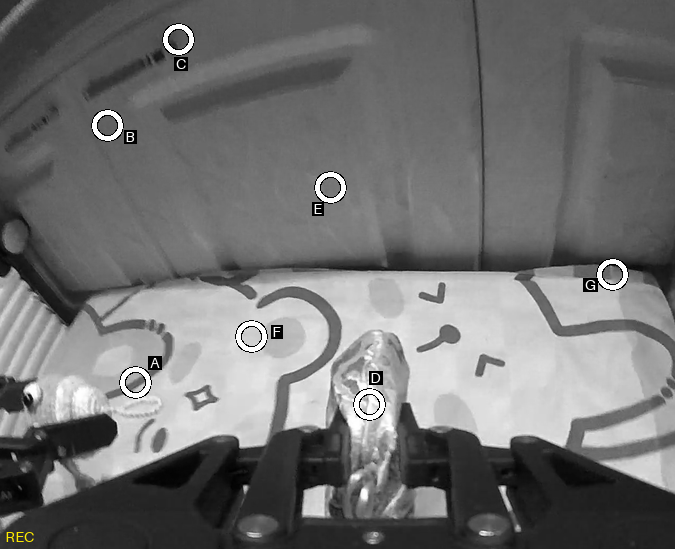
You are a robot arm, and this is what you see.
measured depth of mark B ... 0.31m
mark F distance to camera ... 0.36m
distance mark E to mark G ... 0.27m
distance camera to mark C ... 0.25m
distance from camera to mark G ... 0.30m
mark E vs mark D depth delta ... 0.21m
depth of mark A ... 0.36m
